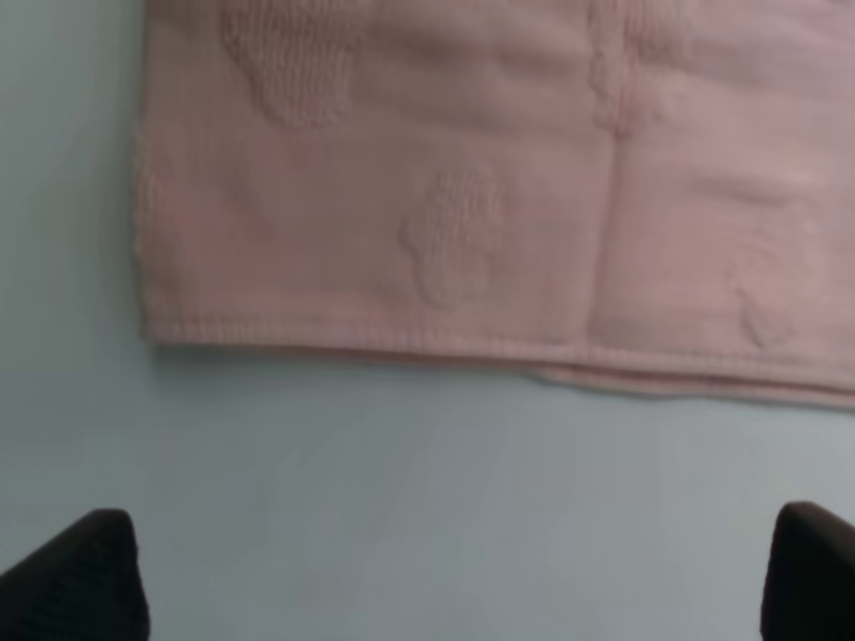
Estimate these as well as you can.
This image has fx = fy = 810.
Tell me the sideways offset of the pink towel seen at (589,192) relative to the end effector.
(A) left 4.3 cm
(B) right 4.3 cm
(B) right 4.3 cm
Quick check: fingertips to the pink towel, along the approach axis, how far?
(A) 4.8 cm
(B) 11.1 cm
(C) 7.3 cm
(B) 11.1 cm
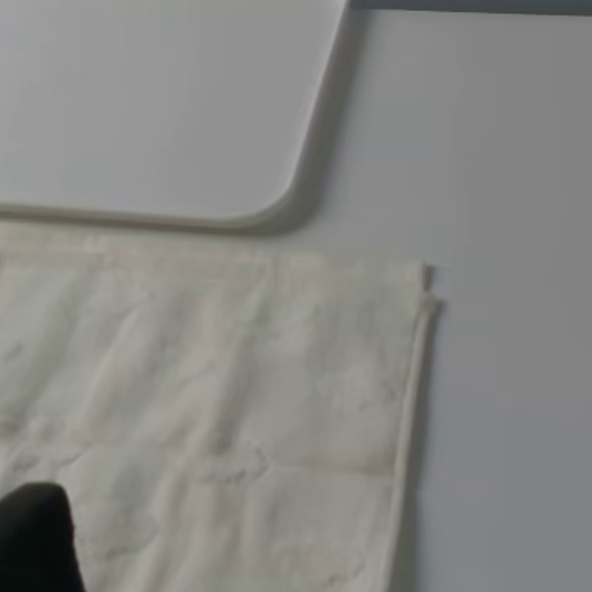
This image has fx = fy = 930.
Tell me the sideways offset of the towel seen at (213,392) relative to the end effector.
(A) right 8.4 cm
(B) left 8.4 cm
(B) left 8.4 cm
Quick check: fingertips to the towel seen at (213,392), along the approach axis, how far?
(A) 57.8 cm
(B) 28.5 cm
(C) 14.1 cm
(B) 28.5 cm
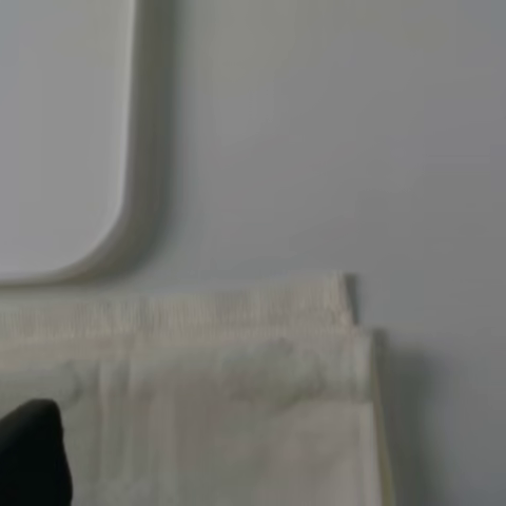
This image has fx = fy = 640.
Tell me the sideways offset of the towel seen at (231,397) relative to the end effector.
(A) right 2.2 cm
(B) left 2.2 cm
(B) left 2.2 cm
Quick check: fingertips to the towel, along the approach axis, how far?
(A) 2.2 cm
(B) 6.3 cm
(C) 10.8 cm
(D) 3.7 cm
(C) 10.8 cm
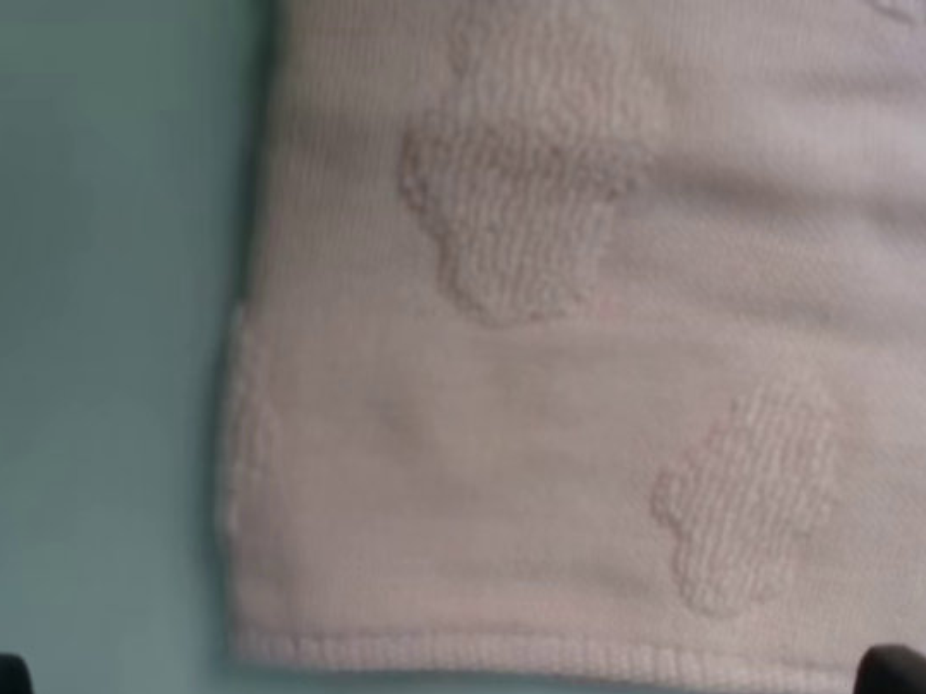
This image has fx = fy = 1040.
Tell me the sideways offset of the towel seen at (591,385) relative to the end effector.
(A) right 2.7 cm
(B) left 2.7 cm
(A) right 2.7 cm
Quick check: fingertips to the towel, along the approach axis, how far?
(A) 10.6 cm
(B) 4.9 cm
(B) 4.9 cm
